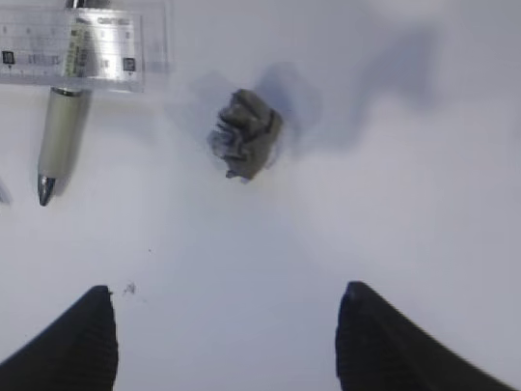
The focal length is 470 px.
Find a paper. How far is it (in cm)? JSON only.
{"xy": [247, 131], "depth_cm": 17.0}
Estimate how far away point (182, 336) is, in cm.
23.3
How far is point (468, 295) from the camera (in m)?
0.20
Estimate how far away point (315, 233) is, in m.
0.20
